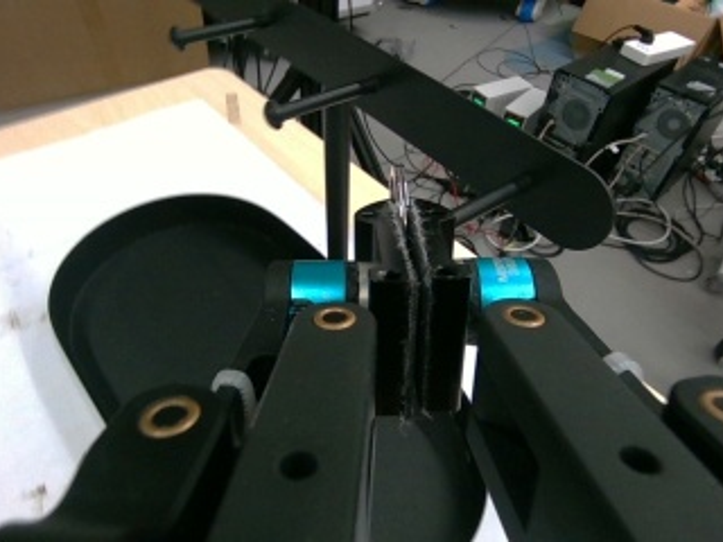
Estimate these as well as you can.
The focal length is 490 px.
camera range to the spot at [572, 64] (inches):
50.7
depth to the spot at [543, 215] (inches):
5.3
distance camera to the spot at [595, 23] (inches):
76.7
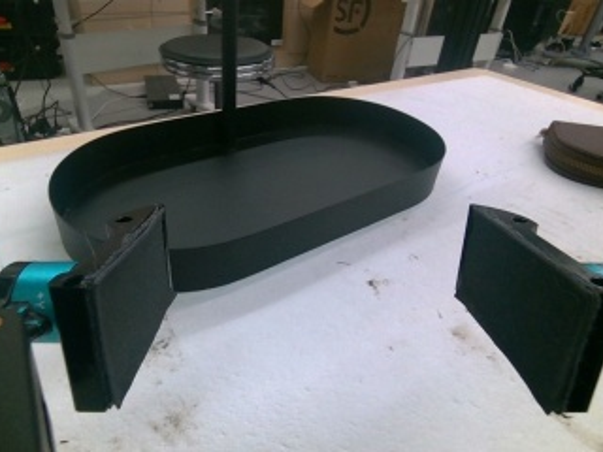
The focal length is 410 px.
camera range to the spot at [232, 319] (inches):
8.2
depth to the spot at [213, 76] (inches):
45.2
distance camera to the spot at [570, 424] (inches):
7.1
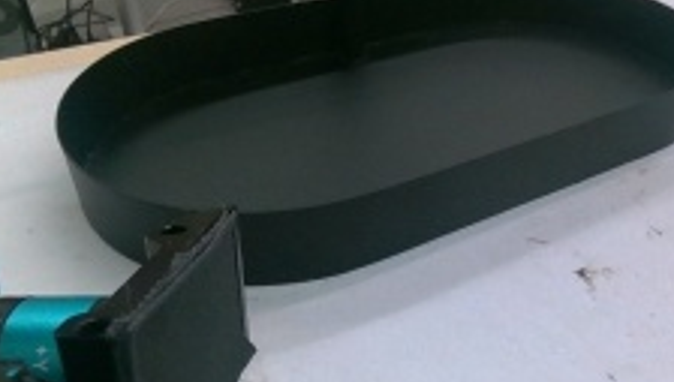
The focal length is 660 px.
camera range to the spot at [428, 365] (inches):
7.4
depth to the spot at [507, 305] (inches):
8.3
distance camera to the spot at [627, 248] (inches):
9.1
